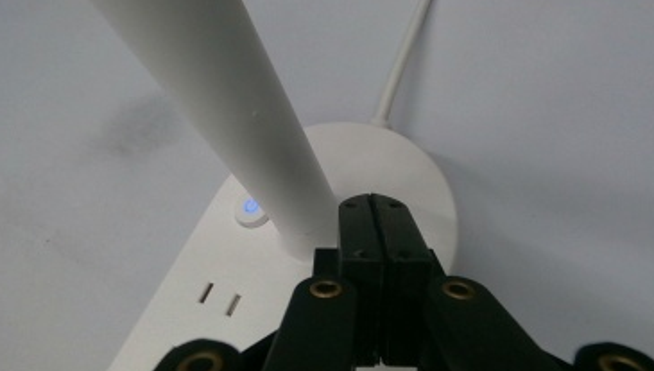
[request] Where along the depth axis is the surface at <310, 156>, counting from the camera?
[reply] It's about 106 millimeters away.
[request] Where along the depth axis is the post seen at <221, 99>, counting from the camera?
[reply] It's about 76 millimeters away.
[request] Where along the depth axis is the surface at <206, 248>, counting from the camera?
[reply] It's about 150 millimeters away.
[request] Where along the depth axis is the surface at <278, 361>, counting from the camera?
[reply] It's about 52 millimeters away.
[request] Where along the depth axis is the surface at <15, 149>, counting from the camera?
[reply] It's about 271 millimeters away.
[request] Where along the depth axis is the surface at <269, 128>, counting from the camera?
[reply] It's about 86 millimeters away.
[request] Which of the surface at <585, 120> and the surface at <298, 291> is at the greater distance from the camera?
[reply] That would be the surface at <585, 120>.
